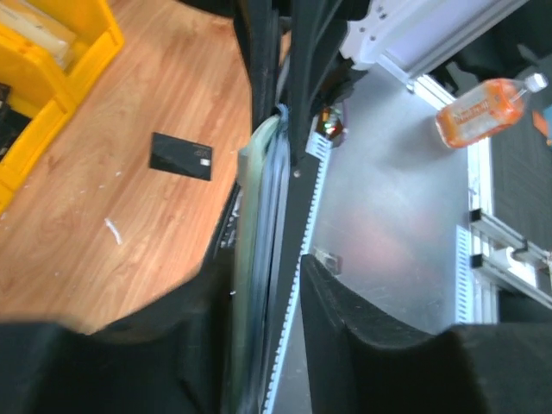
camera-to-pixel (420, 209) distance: 0.732 meters
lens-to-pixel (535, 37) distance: 2.092 meters
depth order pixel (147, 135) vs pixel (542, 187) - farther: pixel (542, 187)
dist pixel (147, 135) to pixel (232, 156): 0.121 meters
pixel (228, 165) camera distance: 0.530 meters
